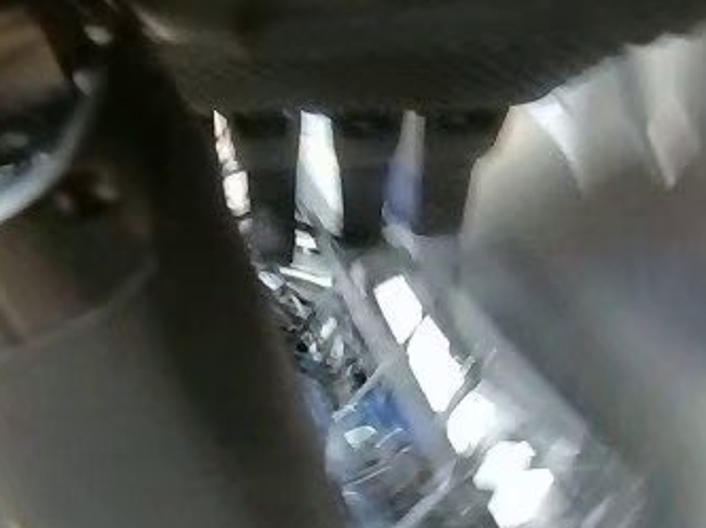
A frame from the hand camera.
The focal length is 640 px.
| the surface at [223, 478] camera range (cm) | 7.0 |
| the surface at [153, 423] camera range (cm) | 6.4 |
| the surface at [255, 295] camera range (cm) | 7.1 |
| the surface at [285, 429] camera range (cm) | 7.9 |
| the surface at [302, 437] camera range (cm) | 8.1 |
